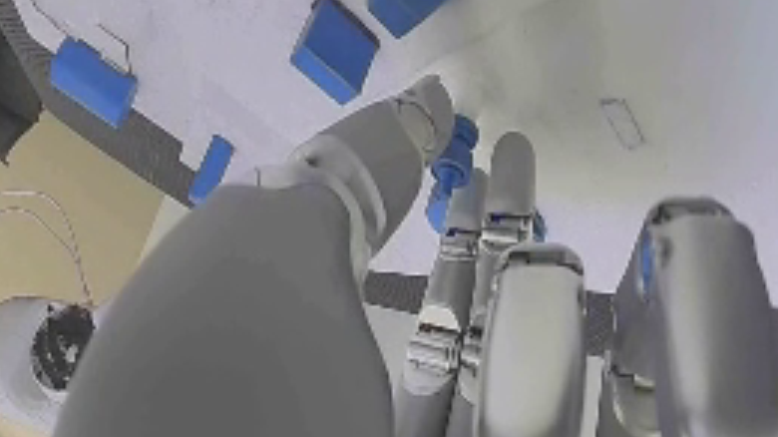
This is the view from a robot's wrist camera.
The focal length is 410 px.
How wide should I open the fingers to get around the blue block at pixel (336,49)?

about 0.8 inches

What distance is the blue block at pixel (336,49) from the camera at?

about 4.3 inches

